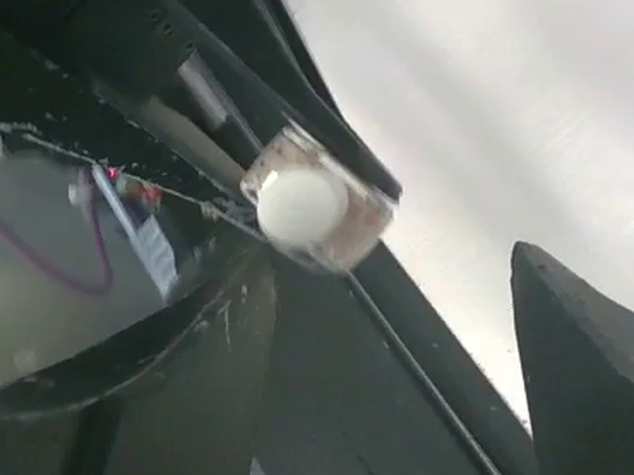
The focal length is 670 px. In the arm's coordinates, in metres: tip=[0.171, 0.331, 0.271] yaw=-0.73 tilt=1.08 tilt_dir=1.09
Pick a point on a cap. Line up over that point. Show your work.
Cap: at (302, 204)
Where the gripper would land: (589, 265)
Offset right in the image ≈ -0.023 m
Offset up in the image ≈ 0.013 m
Image right, in the arm's axes = (cos(yaw), sin(yaw)) = (cos(-0.73), sin(-0.73)) = (0.745, -0.667)
Image up, in the arm's axes = (-sin(yaw), cos(yaw)) = (0.667, 0.745)
Move = offset right × image right + offset up × image up = -0.023 × (0.745, -0.667) + 0.013 × (0.667, 0.745) = (-0.008, 0.025) m
Goal = tip + move = (0.171, 0.331) + (-0.008, 0.025) = (0.163, 0.356) m
Distance to move = √((-0.008)² + 0.025²) = 0.026 m
Lined up to begin with (within 0.02 m)? 0.026 ≥ 0.02, so no
